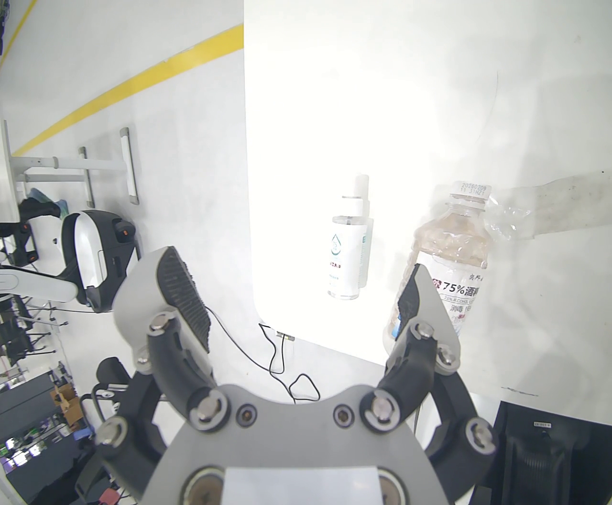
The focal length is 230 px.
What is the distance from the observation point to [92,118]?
1.585 m

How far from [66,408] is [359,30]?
20.093 ft

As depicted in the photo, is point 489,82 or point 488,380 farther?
point 488,380

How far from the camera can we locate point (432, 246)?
0.197m

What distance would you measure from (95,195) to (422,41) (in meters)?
2.382

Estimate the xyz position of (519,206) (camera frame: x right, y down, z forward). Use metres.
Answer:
(0.204, -0.044, 0.199)

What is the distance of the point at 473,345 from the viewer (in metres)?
0.244

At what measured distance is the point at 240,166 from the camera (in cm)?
109.0

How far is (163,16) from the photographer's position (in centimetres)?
109.7

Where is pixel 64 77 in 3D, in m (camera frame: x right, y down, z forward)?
(-1.951, -1.479, 1.677)

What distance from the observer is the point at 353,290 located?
10.33 inches

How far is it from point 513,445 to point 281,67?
98.7cm

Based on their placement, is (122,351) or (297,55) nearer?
(297,55)

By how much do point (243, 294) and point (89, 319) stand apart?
247.5 centimetres

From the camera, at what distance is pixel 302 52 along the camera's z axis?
0.256 m

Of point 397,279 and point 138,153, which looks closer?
point 397,279

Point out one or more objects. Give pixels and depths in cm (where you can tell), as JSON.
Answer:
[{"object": "clear bottle", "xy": [455, 258]}, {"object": "smaller spray bottle", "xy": [345, 254], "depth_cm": 25.2}]

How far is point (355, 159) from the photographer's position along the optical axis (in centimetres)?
25.8
